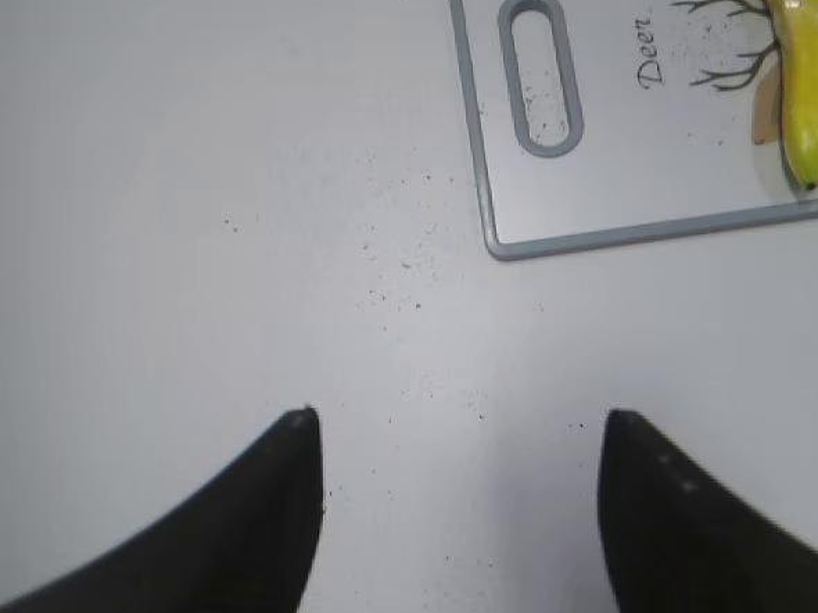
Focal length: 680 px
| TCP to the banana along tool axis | 29.7 cm |
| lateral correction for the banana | Right |
